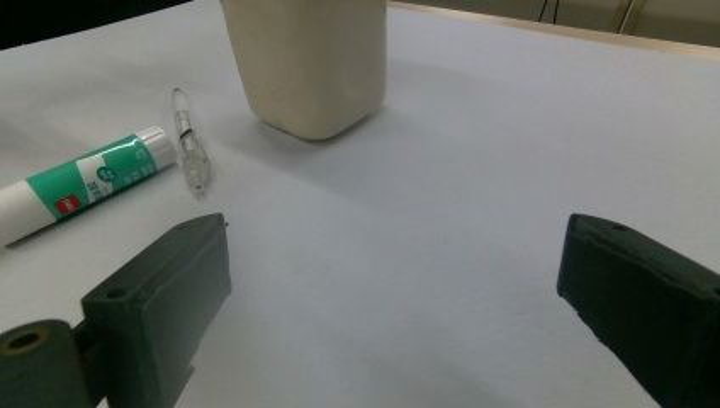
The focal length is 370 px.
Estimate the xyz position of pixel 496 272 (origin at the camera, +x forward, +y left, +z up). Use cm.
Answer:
(16.1, -6.0, -3.0)

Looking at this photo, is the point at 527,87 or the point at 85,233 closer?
the point at 85,233

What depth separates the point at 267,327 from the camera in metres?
0.147

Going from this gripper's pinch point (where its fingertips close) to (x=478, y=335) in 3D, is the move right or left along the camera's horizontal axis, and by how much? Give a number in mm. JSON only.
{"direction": "right", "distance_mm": 36}

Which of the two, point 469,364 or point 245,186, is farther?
point 245,186

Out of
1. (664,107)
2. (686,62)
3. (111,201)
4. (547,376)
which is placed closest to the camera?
(547,376)

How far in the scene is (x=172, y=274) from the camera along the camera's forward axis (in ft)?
0.205

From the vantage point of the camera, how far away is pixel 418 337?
0.462 feet

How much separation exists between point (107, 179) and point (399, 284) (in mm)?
170

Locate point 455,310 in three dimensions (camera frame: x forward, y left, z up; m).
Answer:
(0.148, -0.039, -0.043)

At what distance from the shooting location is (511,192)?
7.83 inches

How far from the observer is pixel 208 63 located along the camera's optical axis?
36.1 centimetres

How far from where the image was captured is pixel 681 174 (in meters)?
0.202

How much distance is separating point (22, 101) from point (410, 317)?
380 millimetres

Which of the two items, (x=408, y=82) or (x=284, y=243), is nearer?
(x=284, y=243)

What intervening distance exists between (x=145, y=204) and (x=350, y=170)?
0.387ft

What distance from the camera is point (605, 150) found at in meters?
0.222

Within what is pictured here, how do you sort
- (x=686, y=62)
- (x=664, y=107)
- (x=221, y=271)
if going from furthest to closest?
(x=686, y=62) → (x=664, y=107) → (x=221, y=271)

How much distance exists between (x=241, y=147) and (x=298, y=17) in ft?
0.314

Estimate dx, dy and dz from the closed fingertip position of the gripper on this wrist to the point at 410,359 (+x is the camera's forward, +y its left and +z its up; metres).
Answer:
(0.022, -0.010, -0.050)

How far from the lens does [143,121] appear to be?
28.0cm

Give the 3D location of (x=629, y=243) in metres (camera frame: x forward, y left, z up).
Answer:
(0.074, -0.055, -0.008)

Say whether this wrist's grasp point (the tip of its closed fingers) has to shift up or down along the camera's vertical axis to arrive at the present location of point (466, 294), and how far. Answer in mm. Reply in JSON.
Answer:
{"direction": "down", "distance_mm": 32}

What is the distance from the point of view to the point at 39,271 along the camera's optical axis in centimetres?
17.6

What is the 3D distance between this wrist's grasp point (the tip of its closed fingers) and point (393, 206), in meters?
0.084

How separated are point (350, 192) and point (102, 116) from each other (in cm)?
22.4

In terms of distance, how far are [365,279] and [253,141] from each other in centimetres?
13.7
